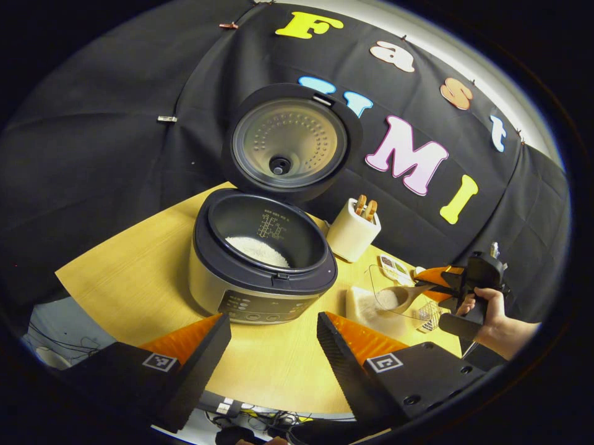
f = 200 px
Input: I wonder if the table at column 138, row 278 is further away from the camera than the toaster at column 351, row 234. (Y/N)
Output: N
Input: What's the depth of the surface at column 156, row 102 in this frame?
Output: 0.499 m
Input: Measure the straight-line distance from the toaster at column 351, row 234 to the table at column 138, row 278.
Output: 0.544 m
Input: If I drew a straight line from the surface at column 274, row 332 to the surface at column 130, row 256, how long would it be?
Output: 0.314 m
Input: How much deeper does the surface at column 304, row 258 sit in the image than the surface at column 370, row 357?
Output: 0.280 m
Input: What's the as-the-crow-flies distance from the surface at column 156, row 102 to the surface at column 344, row 146?
Output: 0.777 m
